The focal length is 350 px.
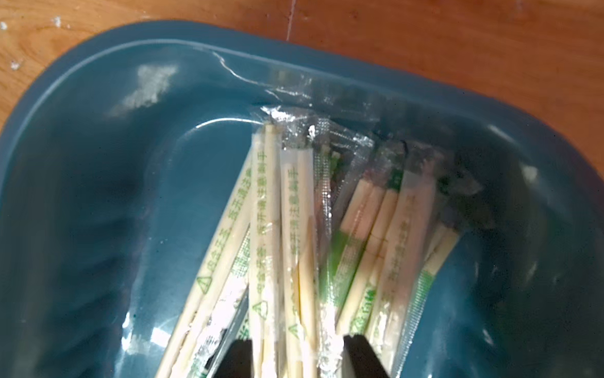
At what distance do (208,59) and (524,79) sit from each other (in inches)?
4.94

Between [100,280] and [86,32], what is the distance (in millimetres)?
102

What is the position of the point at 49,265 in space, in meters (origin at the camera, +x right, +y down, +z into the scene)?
(-0.084, 0.023, 0.116)

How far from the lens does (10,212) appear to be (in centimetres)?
9.8

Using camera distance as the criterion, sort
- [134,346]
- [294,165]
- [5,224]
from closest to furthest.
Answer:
[5,224] → [294,165] → [134,346]

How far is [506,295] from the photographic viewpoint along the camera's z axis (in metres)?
0.125

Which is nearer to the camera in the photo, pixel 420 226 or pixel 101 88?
pixel 101 88

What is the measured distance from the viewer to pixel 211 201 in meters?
0.150

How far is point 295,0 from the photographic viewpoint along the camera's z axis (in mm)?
142

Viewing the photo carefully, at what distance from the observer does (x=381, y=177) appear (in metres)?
0.139

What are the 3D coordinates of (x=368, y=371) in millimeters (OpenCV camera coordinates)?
(15, 39, 84)

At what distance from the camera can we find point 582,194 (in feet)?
0.273

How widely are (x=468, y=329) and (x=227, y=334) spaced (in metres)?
0.096

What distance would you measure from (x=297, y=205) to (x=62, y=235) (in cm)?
8.2

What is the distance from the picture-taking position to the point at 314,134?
142 mm

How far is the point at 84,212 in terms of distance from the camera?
0.406 ft

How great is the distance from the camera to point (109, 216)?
136 millimetres

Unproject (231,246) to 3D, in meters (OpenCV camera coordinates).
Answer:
(-0.029, 0.021, 0.143)

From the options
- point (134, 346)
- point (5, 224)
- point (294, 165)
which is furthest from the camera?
point (134, 346)

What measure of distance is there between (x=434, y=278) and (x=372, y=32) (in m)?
0.098

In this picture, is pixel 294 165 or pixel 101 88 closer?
pixel 101 88

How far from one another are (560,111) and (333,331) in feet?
0.401

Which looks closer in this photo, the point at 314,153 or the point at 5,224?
the point at 5,224
